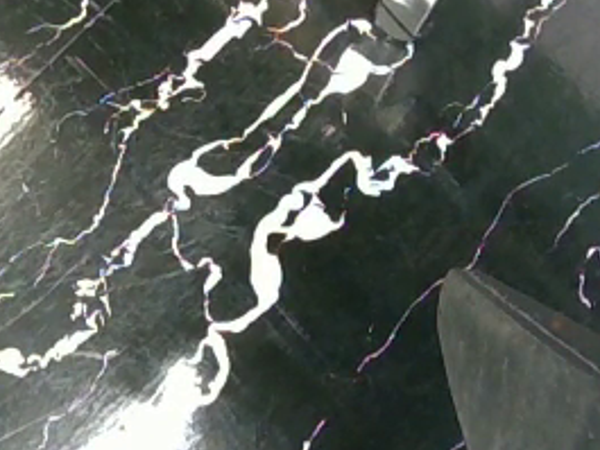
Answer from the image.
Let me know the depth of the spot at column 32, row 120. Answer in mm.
Around 348 mm

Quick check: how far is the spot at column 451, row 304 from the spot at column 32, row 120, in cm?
Around 24.7 cm

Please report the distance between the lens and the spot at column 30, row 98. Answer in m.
Around 0.348 m

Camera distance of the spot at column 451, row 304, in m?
Around 0.146 m

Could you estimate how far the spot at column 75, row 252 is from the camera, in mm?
Around 344 mm

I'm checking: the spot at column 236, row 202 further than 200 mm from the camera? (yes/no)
Yes

